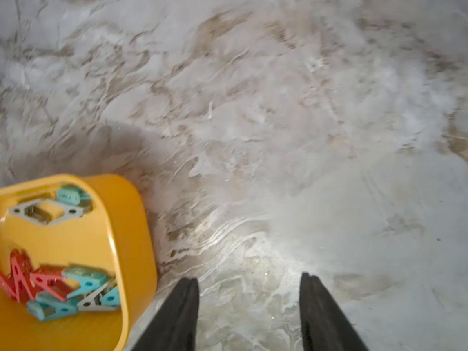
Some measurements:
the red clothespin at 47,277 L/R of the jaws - left
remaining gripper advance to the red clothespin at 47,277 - 15 cm
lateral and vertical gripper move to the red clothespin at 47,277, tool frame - left by 24 cm and down by 20 cm
